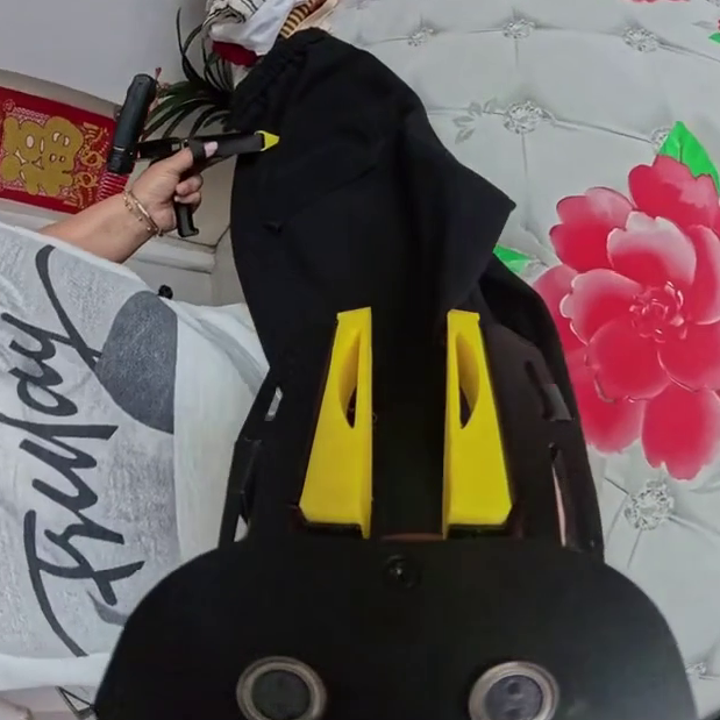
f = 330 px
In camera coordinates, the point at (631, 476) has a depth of 154 millimeters.
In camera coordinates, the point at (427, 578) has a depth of 47 millimeters.
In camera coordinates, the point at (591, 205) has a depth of 167 millimeters.
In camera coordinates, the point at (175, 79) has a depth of 902 millimeters.
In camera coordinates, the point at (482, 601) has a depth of 43 millimeters.
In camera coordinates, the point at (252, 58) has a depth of 475 millimeters.
